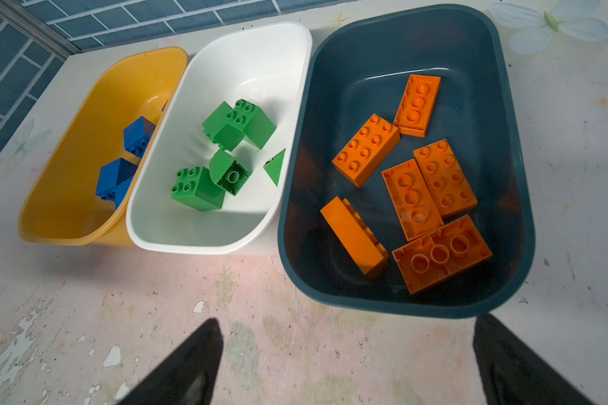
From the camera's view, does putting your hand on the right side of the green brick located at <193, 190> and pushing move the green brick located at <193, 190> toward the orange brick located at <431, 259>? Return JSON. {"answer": "no"}
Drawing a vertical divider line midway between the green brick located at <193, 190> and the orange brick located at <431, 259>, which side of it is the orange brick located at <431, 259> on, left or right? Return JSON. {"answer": "right"}
